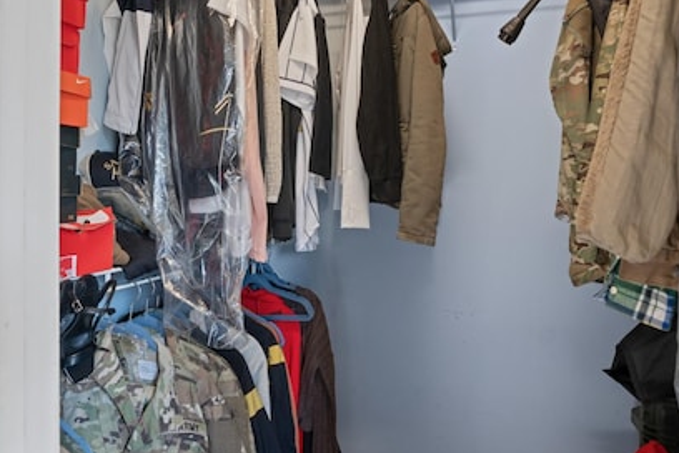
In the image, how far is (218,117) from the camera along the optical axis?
1.21 metres

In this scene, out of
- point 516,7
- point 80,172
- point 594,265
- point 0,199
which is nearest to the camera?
point 0,199

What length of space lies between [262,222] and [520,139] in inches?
41.6

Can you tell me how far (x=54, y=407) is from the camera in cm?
51

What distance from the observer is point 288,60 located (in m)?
1.49

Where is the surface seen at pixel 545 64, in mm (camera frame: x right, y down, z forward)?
(753, -606, 1773)

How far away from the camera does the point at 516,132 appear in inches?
72.0

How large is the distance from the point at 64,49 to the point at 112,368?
0.77 meters

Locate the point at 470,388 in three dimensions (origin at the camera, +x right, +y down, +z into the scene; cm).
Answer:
(50, 62, 197)

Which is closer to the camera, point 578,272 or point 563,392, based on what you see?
point 578,272

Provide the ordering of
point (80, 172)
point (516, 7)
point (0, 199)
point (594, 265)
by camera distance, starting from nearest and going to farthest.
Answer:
point (0, 199)
point (594, 265)
point (80, 172)
point (516, 7)

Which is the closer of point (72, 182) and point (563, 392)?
point (72, 182)

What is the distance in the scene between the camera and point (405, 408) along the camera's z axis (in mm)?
2034

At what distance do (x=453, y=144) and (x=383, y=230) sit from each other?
44 cm

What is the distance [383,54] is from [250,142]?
1.79ft

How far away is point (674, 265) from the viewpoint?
80cm

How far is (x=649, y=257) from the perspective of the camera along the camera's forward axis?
2.35 ft

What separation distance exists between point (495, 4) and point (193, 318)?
1.55 meters

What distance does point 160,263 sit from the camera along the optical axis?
4.18ft

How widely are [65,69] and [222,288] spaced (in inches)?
27.4

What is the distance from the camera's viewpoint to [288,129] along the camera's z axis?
1.55m

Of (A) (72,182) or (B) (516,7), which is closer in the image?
(A) (72,182)

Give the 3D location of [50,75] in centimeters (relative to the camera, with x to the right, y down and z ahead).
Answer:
(-30, -16, 47)
